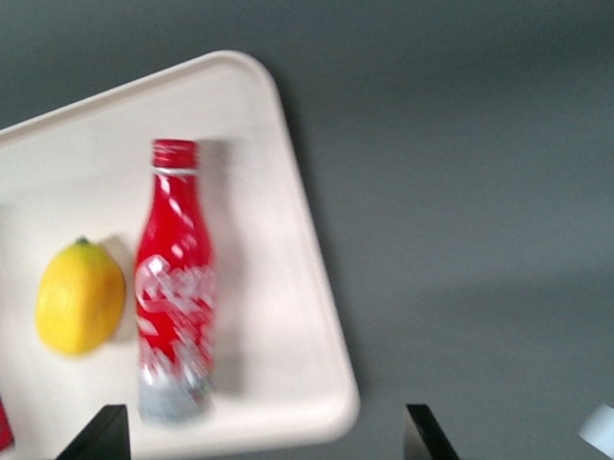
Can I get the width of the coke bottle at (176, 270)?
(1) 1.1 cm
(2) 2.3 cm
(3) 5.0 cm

3

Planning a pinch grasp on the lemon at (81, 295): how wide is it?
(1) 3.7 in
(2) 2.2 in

2

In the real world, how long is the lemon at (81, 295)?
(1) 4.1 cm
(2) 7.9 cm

2

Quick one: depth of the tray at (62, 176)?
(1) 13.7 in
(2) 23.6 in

1

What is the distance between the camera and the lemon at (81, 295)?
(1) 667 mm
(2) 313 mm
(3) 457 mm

2

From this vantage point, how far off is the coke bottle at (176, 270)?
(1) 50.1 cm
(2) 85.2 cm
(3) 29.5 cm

3

